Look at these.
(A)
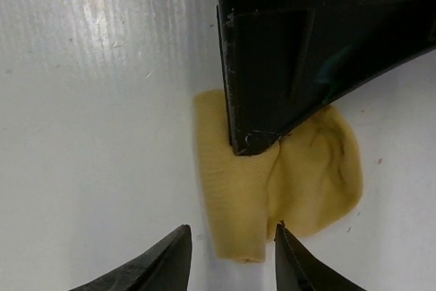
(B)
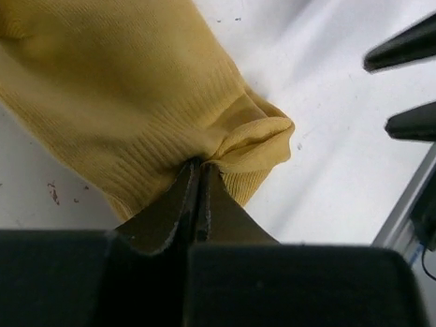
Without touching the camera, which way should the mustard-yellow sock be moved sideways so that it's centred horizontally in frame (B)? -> Right.
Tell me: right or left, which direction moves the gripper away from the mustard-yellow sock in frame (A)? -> Left.
